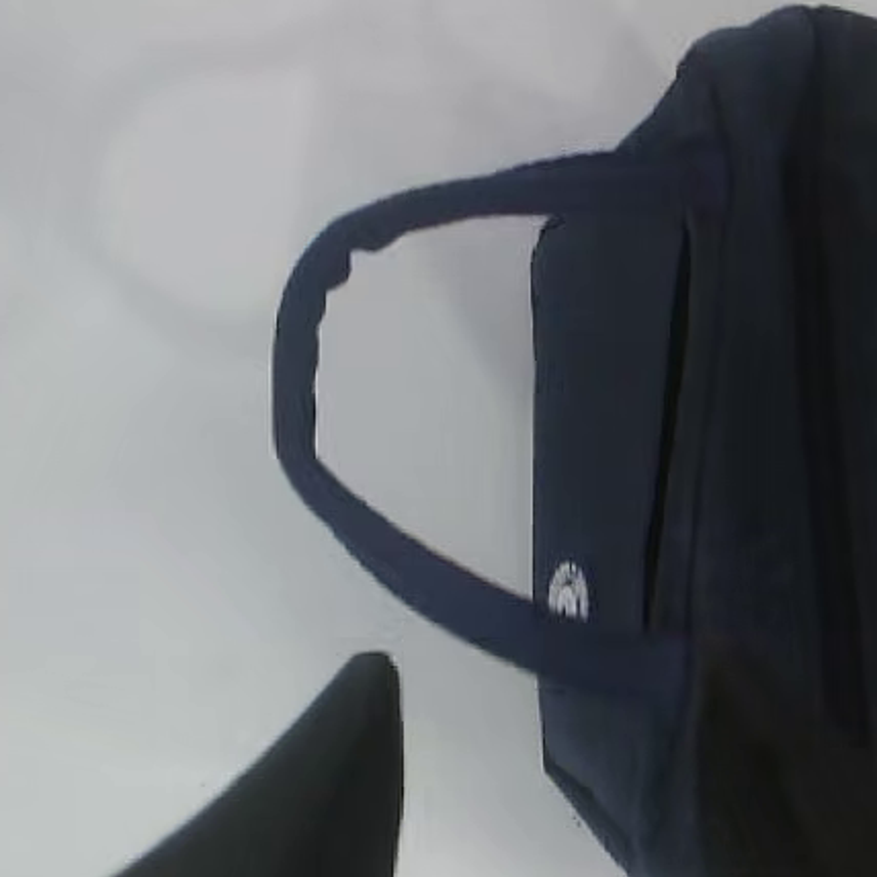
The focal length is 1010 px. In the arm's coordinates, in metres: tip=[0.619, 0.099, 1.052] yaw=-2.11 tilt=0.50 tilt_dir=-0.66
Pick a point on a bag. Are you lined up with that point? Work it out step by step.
Bag: at (794, 462)
Where the gripper would land: (492, 638)
Error right in the picture ≈ 0.064 m
Error up in the picture ≈ 0.050 m
Picture right, in the arm's axes = (cos(yaw), sin(yaw)) = (cos(-2.11), sin(-2.11)) = (-0.513, -0.858)
Picture up, in the arm's axes = (-sin(yaw), cos(yaw)) = (0.858, -0.513)
Move = error right * picture right + error up * picture up = 0.064 * (-0.513, -0.858) + 0.050 * (0.858, -0.513) = (0.010, -0.081) m
Target = tip + move = (0.619, 0.099) + (0.010, -0.081) = (0.629, 0.018) m
Distance to move = sqrt(0.010^2 + (-0.081)^2) = 0.082 m
Lined up (within 0.02 m)? 0.082 >= 0.02, so no
